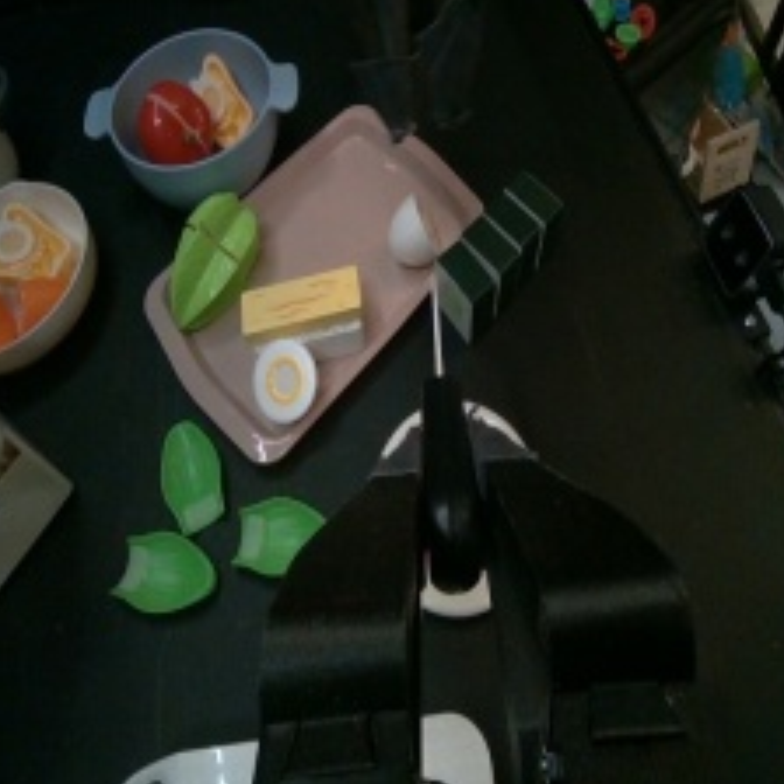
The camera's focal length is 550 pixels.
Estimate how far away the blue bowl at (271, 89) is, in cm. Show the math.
True size ≈ 12.0 cm
Opposite edges: (144, 56), (264, 169)
Apparent size = √((264 − 144)² + (169 − 56)²) = 165 px
Depth = focal length × true size ÷ apparent size = 550 × 12.0 ÷ 165 = 40.0 cm
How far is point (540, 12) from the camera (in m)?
0.51
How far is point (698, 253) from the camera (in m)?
0.40
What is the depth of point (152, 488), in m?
0.33
